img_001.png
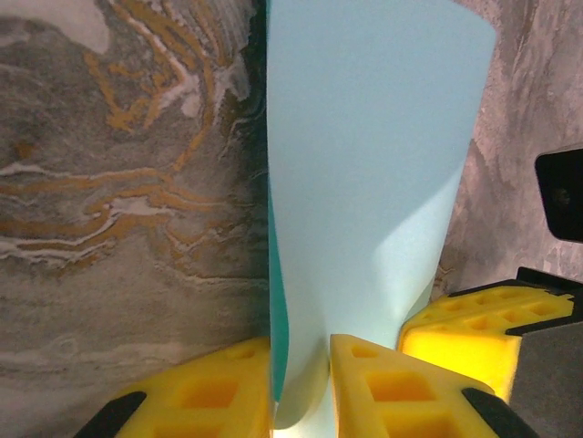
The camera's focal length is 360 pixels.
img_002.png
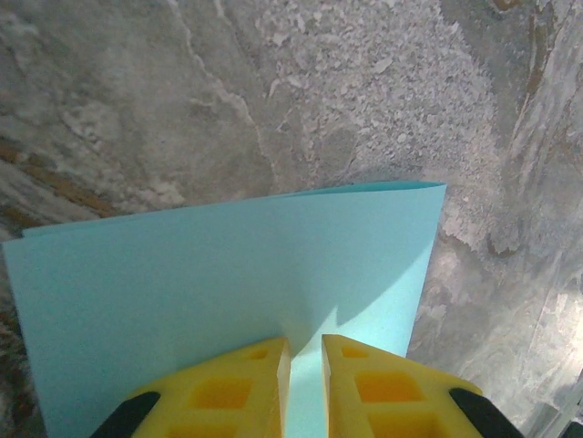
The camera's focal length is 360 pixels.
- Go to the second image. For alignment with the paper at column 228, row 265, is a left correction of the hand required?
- Yes.
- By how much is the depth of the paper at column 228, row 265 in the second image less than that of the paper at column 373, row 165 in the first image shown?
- 3.3 centimetres.
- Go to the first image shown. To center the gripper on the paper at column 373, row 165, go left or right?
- Right.
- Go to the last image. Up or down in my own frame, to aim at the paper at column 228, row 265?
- Up.
